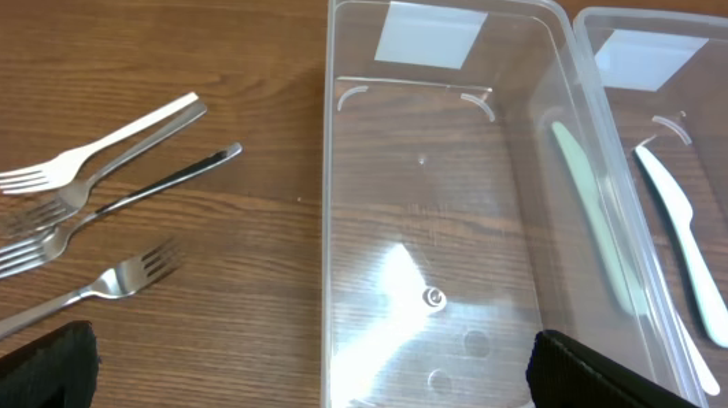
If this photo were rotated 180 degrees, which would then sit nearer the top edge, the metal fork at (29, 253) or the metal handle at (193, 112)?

the metal fork

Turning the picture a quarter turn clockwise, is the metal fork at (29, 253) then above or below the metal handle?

above

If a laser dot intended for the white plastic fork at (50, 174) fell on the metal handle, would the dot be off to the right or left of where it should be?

right

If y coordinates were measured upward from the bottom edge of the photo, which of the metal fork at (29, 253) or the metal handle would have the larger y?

the metal handle

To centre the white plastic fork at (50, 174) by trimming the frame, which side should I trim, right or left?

right

